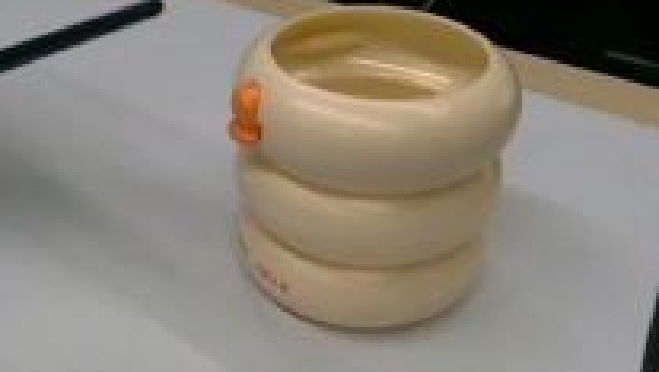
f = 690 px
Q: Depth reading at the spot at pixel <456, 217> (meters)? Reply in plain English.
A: Roughly 0.245m.
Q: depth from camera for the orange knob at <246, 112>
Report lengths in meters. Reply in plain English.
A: Its depth is about 0.232m.
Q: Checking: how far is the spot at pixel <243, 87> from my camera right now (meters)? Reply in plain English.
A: Its depth is about 0.234m.
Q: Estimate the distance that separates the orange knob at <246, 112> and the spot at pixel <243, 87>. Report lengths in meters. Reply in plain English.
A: roughly 0.009m
